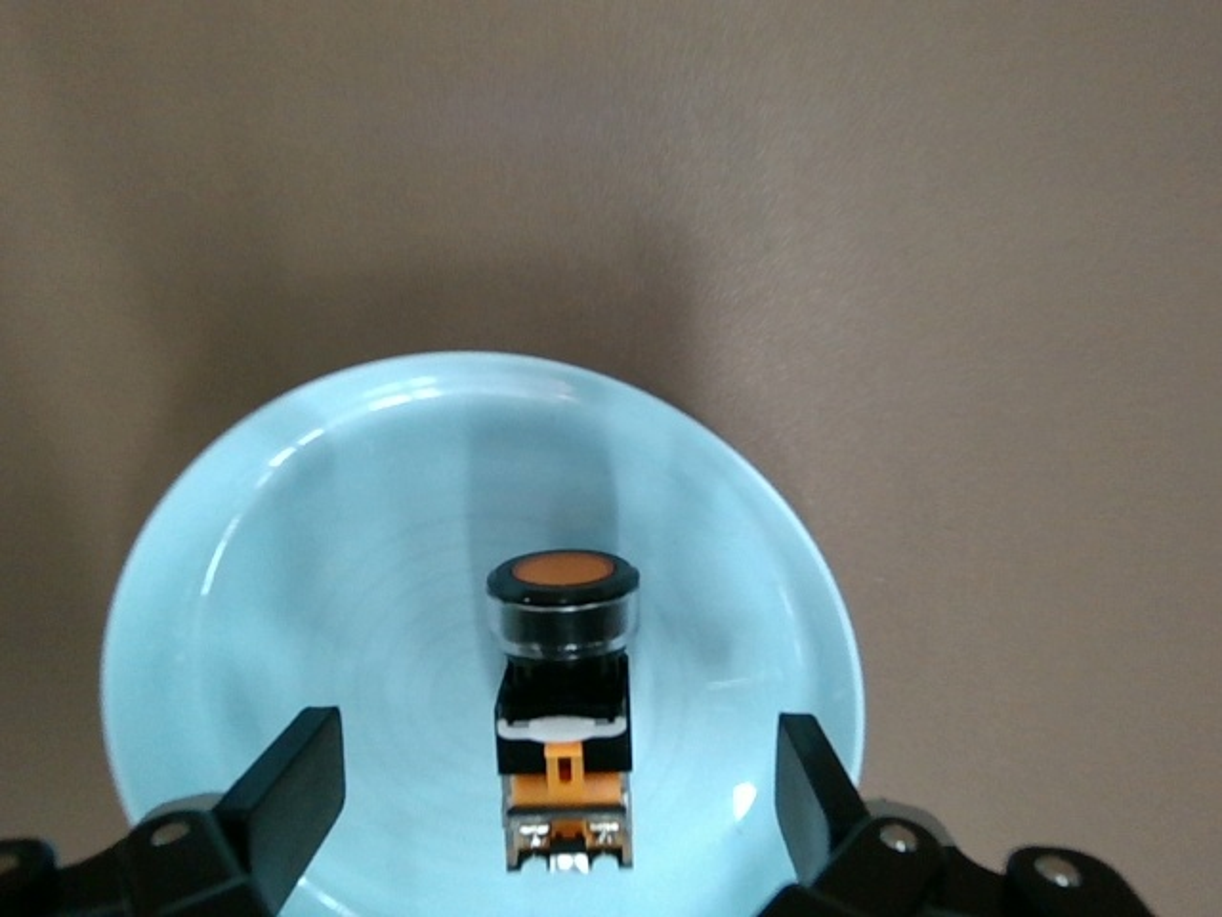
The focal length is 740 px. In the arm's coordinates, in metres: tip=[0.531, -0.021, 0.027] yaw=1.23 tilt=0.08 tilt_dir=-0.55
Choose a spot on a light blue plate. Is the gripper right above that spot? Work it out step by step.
Light blue plate: pixel (316, 558)
Going straight down, the gripper lands at: (567, 730)
Error right in the image ≈ -0.065 m
Error up in the image ≈ 0.032 m
Image right, in the arm's axes = (cos(yaw), sin(yaw)) = (cos(1.23), sin(1.23)) = (0.334, 0.942)
Image up, in the arm's axes = (-sin(yaw), cos(yaw)) = (-0.942, 0.334)
Move = error right * image right + error up * image up = -0.065 * (0.334, 0.942) + 0.032 * (-0.942, 0.334) = (-0.052, -0.051) m
Goal = tip + move = (0.531, -0.021) + (-0.052, -0.051) = (0.479, -0.072) m
Distance to move = sqrt((-0.052)^2 + (-0.051)^2) = 0.073 m
Lined up (within 0.02 m)? 0.073 >= 0.02, so no
